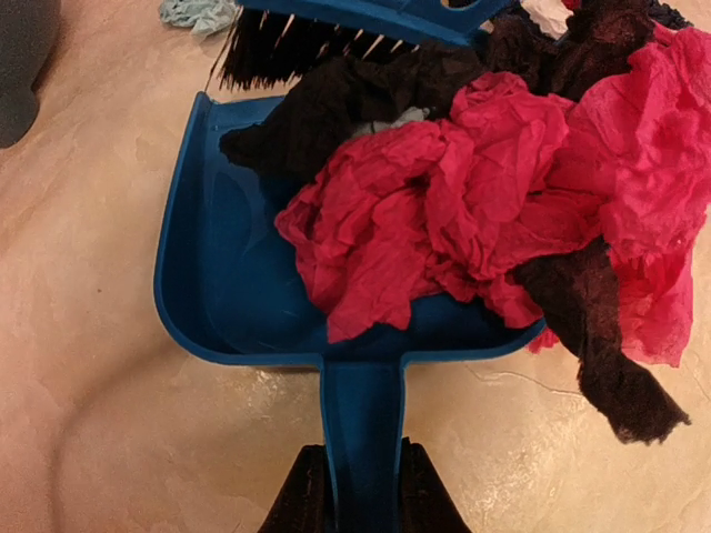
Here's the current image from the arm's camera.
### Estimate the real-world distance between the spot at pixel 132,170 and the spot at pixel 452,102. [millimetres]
Approximately 129 mm

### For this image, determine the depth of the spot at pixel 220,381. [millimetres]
Approximately 118 mm

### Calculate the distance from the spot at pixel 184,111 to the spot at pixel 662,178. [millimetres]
Approximately 170 mm

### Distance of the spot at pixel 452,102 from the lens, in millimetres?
Approximately 85 mm

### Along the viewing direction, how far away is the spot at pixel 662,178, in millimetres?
Approximately 60 mm

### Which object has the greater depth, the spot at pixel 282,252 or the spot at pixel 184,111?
The spot at pixel 184,111

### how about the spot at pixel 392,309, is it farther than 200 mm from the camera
No

